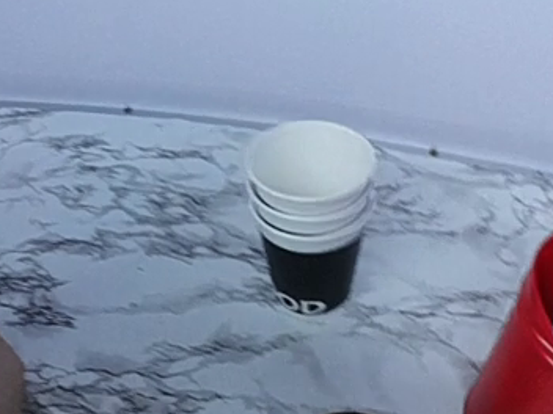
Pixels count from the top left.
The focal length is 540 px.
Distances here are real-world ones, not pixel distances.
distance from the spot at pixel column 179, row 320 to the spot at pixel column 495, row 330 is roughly 26.6 centimetres
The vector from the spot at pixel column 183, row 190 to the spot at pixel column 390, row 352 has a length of 28.0 centimetres.
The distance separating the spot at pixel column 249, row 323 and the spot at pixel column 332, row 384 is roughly 8.8 centimetres.
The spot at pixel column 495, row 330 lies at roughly 42.0 centimetres from the camera.
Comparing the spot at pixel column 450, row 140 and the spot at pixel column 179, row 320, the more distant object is the spot at pixel column 450, row 140.
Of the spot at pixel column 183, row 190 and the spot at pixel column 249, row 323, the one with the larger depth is the spot at pixel column 183, row 190.
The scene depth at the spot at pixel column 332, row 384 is 39.1 centimetres.
